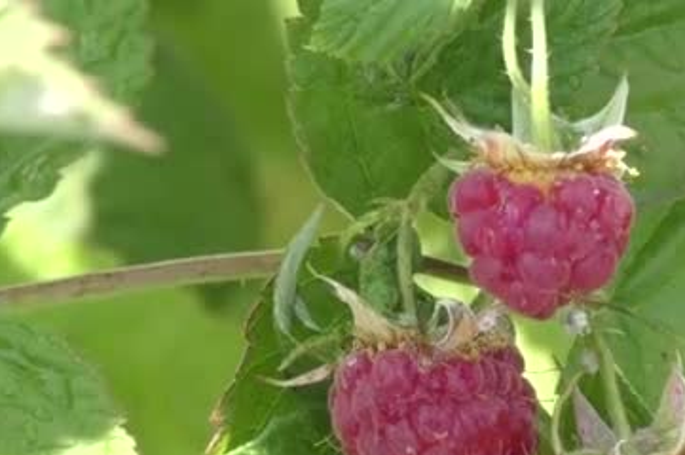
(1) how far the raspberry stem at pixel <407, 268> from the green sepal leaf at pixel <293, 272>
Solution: I'd say 1.4cm.
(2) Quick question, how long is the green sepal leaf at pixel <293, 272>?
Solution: 1.3cm or so.
